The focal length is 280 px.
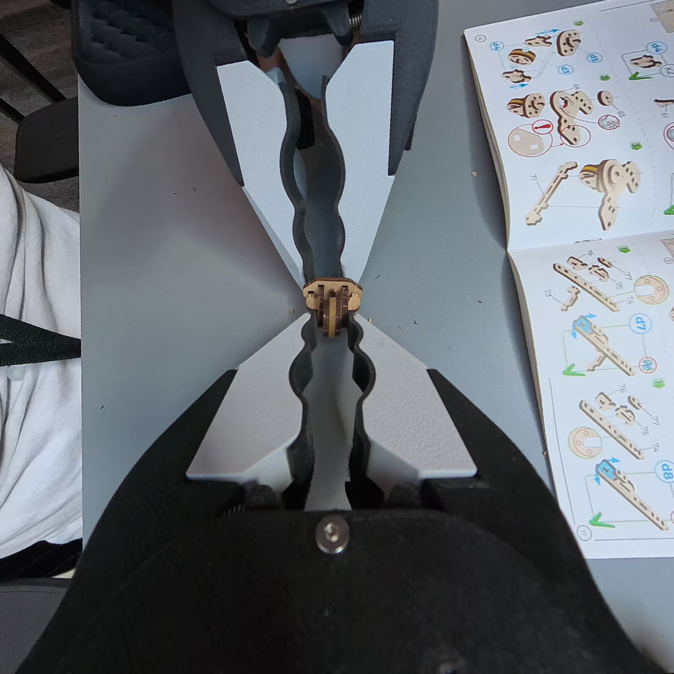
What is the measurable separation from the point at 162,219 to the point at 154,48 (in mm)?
111

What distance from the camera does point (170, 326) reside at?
0.578 feet

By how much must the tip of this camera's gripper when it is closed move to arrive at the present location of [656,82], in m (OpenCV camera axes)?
(0.175, -0.125, 0.000)

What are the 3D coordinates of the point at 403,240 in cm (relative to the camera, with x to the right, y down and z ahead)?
(3.9, -5.7, 16.7)

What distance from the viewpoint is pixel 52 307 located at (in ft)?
0.704

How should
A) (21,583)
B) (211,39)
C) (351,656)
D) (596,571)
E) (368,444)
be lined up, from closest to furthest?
(351,656) → (368,444) → (211,39) → (596,571) → (21,583)

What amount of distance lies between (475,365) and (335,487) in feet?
0.326

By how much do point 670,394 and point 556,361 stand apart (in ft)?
0.171

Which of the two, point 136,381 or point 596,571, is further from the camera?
point 136,381

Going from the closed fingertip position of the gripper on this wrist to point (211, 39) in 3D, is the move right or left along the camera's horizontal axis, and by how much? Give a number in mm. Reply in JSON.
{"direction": "left", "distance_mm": 44}

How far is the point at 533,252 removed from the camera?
0.155 metres

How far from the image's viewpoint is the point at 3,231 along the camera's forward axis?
0.202 meters

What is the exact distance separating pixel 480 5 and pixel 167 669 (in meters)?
0.319

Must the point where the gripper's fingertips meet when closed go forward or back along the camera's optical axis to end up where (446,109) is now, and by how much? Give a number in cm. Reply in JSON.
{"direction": "forward", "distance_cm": 2.3}

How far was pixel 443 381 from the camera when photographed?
0.089 m

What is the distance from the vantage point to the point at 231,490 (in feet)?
0.200

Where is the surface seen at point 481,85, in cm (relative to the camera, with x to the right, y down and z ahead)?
(8.6, -15.0, 16.9)

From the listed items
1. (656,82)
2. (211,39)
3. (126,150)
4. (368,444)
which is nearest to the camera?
(368,444)

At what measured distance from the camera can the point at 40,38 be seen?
46.93 inches

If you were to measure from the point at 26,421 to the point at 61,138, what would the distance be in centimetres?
36.3

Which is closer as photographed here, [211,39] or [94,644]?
[94,644]

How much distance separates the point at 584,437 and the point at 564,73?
0.203 metres

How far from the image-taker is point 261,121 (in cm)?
11.4

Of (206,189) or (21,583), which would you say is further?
(21,583)

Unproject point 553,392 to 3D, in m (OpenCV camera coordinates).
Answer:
(0.108, 0.028, 0.141)

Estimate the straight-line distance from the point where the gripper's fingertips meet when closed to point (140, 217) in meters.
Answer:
0.152

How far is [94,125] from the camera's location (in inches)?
8.17
